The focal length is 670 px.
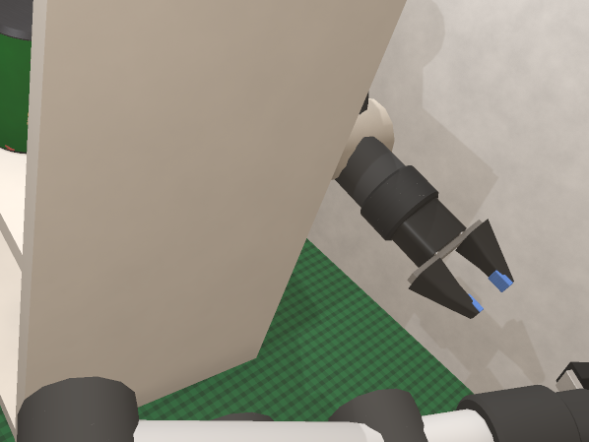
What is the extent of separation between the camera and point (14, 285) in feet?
2.347

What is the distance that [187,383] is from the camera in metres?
0.704

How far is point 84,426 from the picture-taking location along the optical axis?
0.355 meters

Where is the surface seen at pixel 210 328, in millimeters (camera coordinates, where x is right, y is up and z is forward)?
(-82, -105, 651)

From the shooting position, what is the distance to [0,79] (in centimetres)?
48.4

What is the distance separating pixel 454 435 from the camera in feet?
1.575

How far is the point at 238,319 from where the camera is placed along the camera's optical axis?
0.674 meters

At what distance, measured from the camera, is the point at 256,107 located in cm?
47.1

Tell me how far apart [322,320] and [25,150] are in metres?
0.439

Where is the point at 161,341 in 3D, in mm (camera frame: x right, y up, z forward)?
(-123, -110, 612)

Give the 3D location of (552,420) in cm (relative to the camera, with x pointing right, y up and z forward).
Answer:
(18.2, -14.2, 48.9)

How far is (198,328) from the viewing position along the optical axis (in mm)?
637

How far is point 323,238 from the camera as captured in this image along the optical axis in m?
1.382
